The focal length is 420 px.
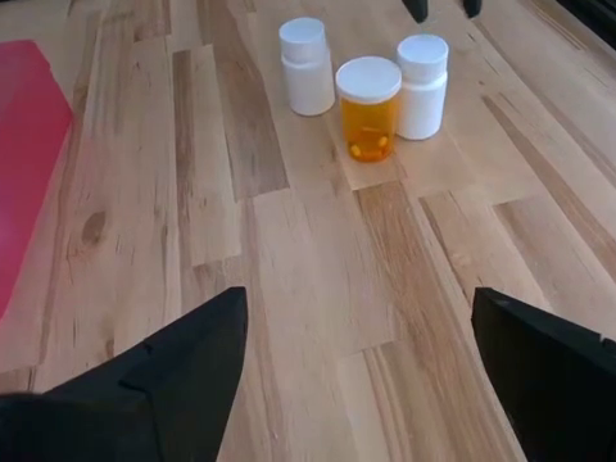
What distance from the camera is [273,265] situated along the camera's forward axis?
11.21 inches

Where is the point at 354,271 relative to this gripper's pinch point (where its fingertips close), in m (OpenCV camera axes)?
(0.016, 0.008, 0.164)

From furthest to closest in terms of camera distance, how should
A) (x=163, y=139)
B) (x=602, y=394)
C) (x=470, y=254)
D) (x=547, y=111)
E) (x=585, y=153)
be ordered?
(x=163, y=139)
(x=547, y=111)
(x=585, y=153)
(x=470, y=254)
(x=602, y=394)

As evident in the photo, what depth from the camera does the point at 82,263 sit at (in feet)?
1.004

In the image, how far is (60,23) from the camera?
526mm

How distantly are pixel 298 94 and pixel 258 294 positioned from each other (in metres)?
0.176

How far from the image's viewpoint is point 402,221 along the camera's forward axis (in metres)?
0.291

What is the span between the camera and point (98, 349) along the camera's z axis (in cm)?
26.5

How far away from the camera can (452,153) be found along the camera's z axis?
32.2cm

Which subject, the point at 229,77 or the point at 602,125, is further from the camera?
the point at 229,77

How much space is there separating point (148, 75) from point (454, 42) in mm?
314

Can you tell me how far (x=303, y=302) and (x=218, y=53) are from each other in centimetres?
30.8

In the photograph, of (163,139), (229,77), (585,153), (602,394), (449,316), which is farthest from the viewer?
(229,77)

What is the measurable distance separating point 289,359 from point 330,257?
2.90 inches

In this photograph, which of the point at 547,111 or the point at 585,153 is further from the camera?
the point at 547,111

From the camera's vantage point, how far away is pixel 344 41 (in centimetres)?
42.9

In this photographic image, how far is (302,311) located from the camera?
0.860 ft

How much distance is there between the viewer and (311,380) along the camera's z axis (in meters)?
0.237

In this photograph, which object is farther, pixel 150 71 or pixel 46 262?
pixel 150 71

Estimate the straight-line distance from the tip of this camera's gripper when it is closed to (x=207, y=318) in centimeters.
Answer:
4.2

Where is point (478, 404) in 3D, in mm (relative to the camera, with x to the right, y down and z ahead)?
(91, 93, 217)

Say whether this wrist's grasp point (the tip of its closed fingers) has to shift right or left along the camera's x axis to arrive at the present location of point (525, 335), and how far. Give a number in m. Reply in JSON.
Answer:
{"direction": "right", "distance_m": 0.028}

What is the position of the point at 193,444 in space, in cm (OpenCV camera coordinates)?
(-2.0, 3.8, 7.3)

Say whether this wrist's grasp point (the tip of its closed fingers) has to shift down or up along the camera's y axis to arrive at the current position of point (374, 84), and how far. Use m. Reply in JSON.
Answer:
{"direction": "up", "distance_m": 0.119}

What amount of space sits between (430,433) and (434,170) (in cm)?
18.6

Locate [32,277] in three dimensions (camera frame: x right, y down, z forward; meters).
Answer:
(-0.198, 0.034, 0.305)
